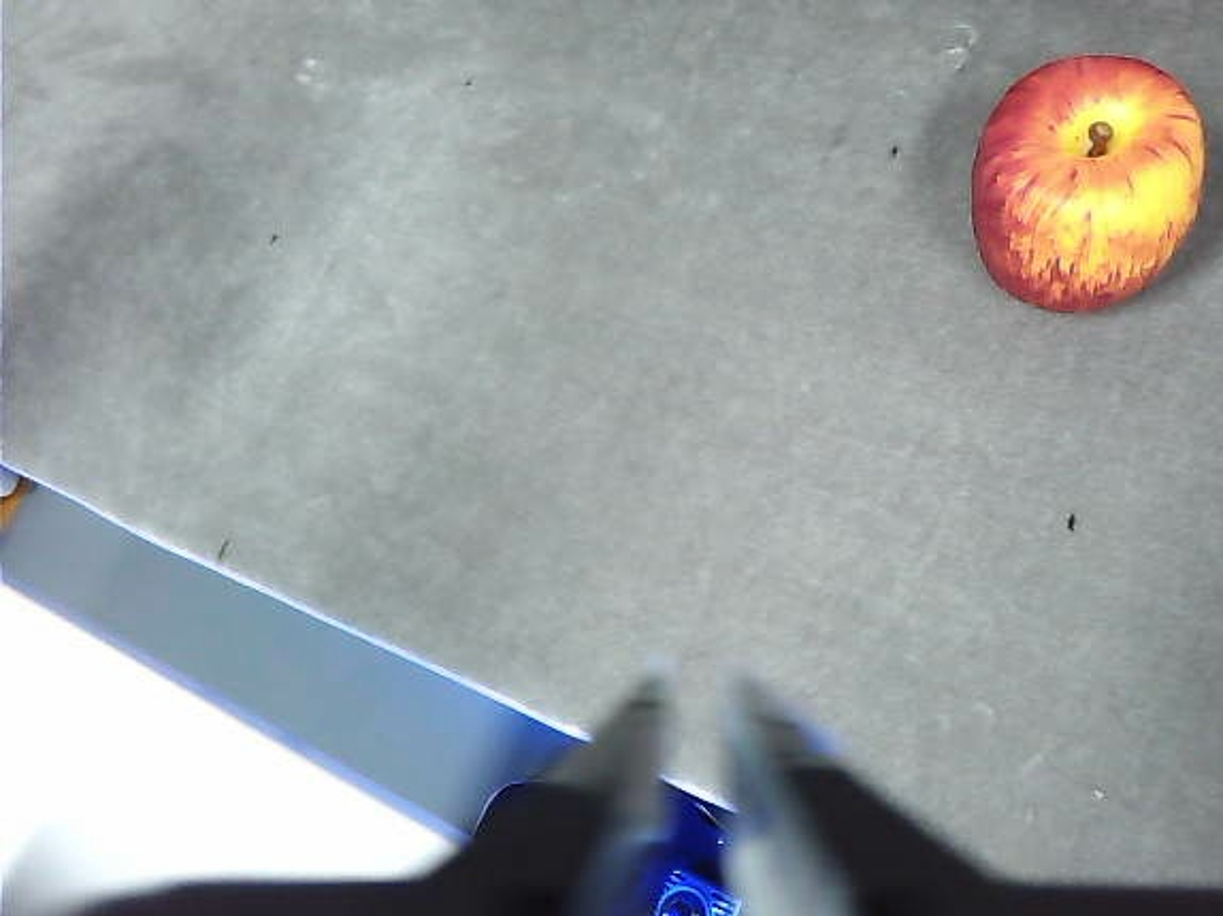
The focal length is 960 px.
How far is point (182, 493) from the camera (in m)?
0.439
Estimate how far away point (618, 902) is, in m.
0.096
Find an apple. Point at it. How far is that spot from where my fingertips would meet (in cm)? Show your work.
Where the fingertips would meet: pixel (698, 693), depth: about 13.4 cm
Apple: pixel (1087, 180), depth: about 28.3 cm
Ahead = object depth - fingertip depth = 28.3 - 13.4 = 14.9 cm
Right of the fingertips: about 11.4 cm
Down from the fingertips: about -12.2 cm
Distance = sqrt(ahead^2 + right^2 + down^2) = sqrt(14.9^2 + 11.4^2 + (-12.2)^2) = 22.4 cm
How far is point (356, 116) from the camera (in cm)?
48.1
